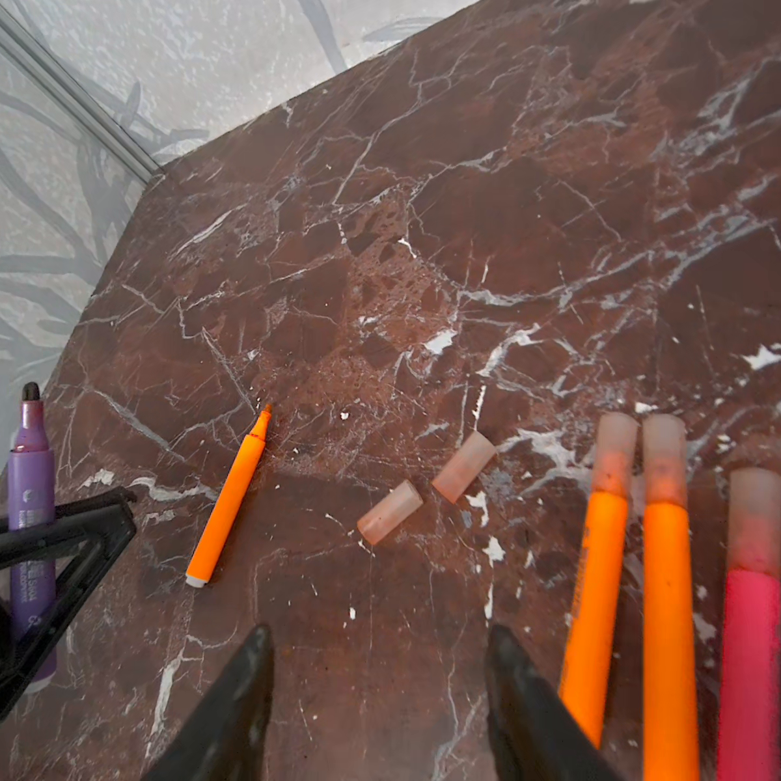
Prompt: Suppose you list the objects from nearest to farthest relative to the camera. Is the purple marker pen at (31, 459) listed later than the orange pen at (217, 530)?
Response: No.

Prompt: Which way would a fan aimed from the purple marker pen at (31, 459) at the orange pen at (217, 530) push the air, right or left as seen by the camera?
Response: Right.

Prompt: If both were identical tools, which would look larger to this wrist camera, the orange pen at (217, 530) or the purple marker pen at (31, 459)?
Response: The purple marker pen.

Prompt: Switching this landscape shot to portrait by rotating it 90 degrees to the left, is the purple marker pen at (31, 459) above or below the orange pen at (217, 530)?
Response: Below.

